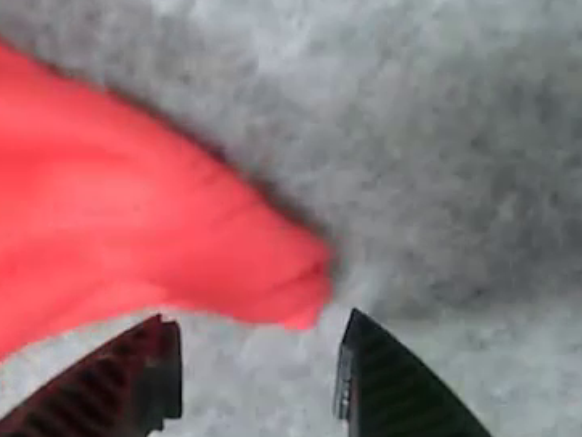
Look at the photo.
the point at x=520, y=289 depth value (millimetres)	124
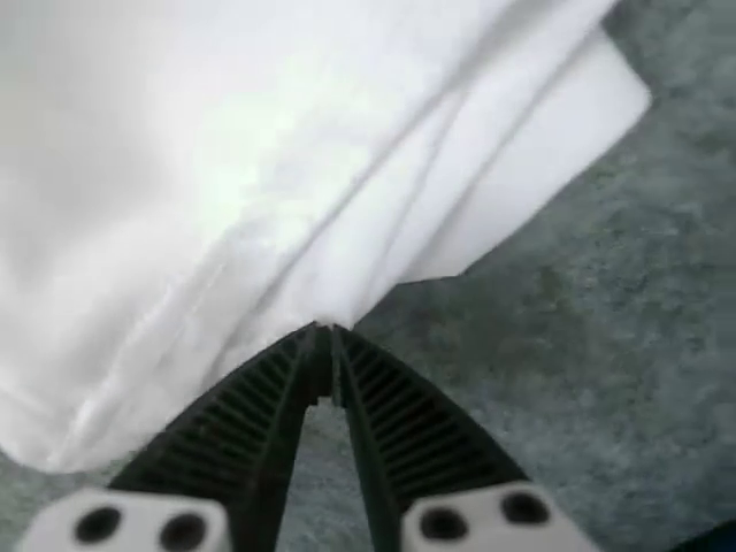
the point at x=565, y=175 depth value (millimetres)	111
